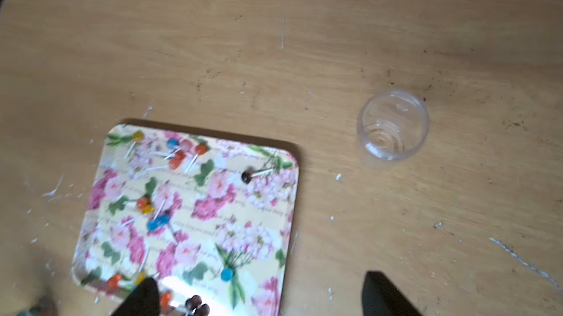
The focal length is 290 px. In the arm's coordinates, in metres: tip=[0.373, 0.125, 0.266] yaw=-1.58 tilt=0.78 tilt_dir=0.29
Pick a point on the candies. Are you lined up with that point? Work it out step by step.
Candies: at (178, 153)
Going straight down, the gripper lands at: (320, 235)
Error right in the picture ≈ -0.185 m
Error up in the picture ≈ 0.096 m
Picture right, in the arm's axes = (cos(yaw), sin(yaw)) = (cos(-1.58), sin(-1.58)) = (-0.009, -1.000)
Picture up, in the arm's axes = (-sin(yaw), cos(yaw)) = (1.000, -0.009)
Move = error right × picture right + error up × picture up = -0.185 × (-0.009, -1.000) + 0.096 × (1.000, -0.009) = (0.098, 0.184) m
Goal = tip + move = (0.373, 0.125) + (0.098, 0.184) = (0.471, 0.309) m
Distance to move = √(0.098² + 0.184²) = 0.208 m
Lined up (within 0.02 m)? 0.208 ≥ 0.02, so no
